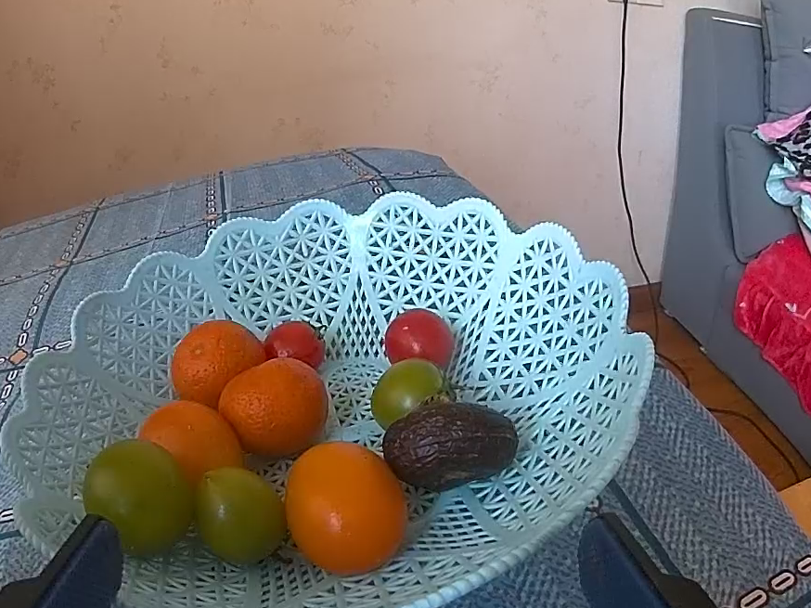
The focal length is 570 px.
**Question:** Should the camera swing left or right to carry the smaller green fruit at column 240, row 513 away from the centre of the view?
**Answer:** right

**Question:** With 12 o'clock as straight ahead, which is closer to the direction of the smaller green fruit at column 240, row 513 for a viewer at the camera looking where it looks: 9 o'clock or 3 o'clock?
**Answer:** 9 o'clock

